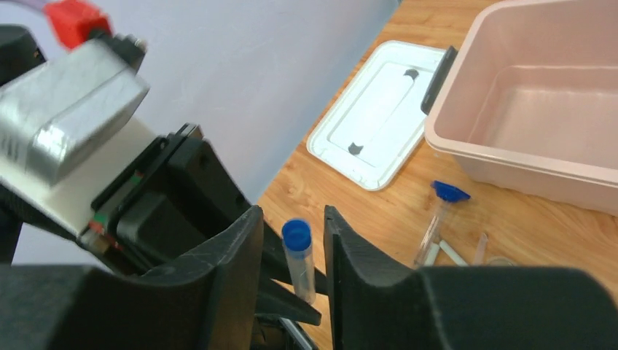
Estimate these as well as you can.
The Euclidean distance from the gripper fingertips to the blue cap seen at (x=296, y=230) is 0.014 m.
